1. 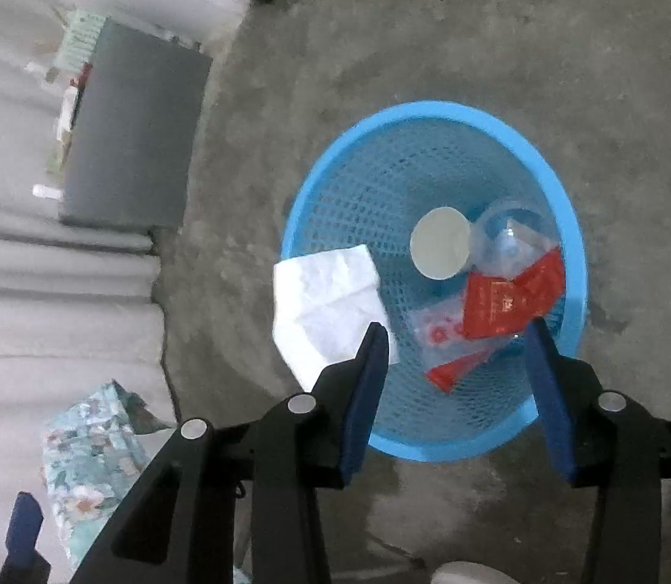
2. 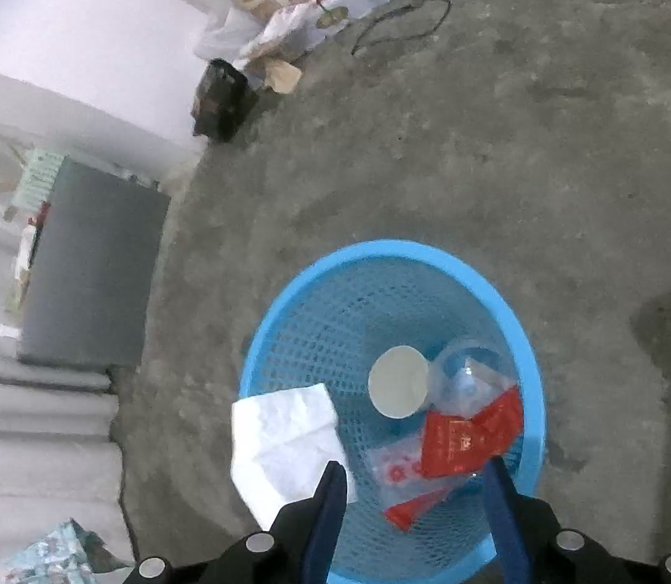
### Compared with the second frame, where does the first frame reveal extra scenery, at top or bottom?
bottom

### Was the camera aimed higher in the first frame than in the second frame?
no

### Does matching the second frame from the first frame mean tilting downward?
no

